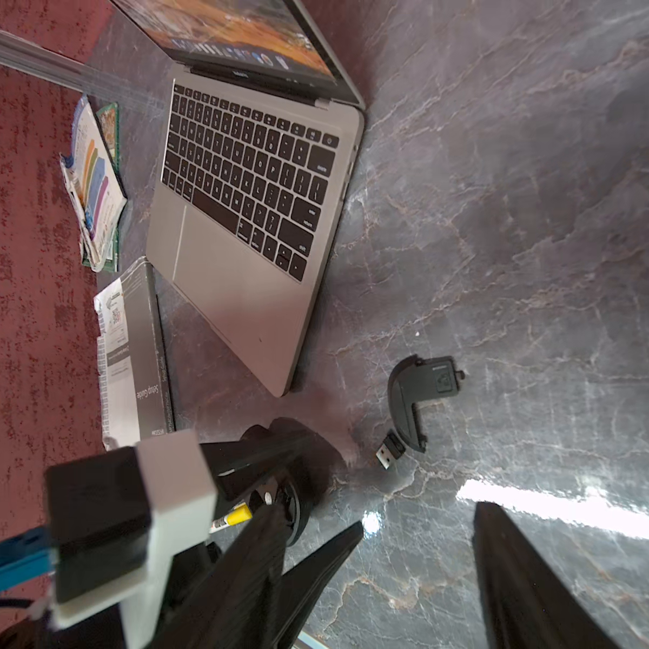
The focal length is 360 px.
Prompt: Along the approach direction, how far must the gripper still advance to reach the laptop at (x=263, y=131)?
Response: 0.271 metres

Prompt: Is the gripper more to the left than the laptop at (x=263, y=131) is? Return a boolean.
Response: false

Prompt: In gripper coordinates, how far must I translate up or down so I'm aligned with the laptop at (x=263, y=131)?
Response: up: 0.081 metres

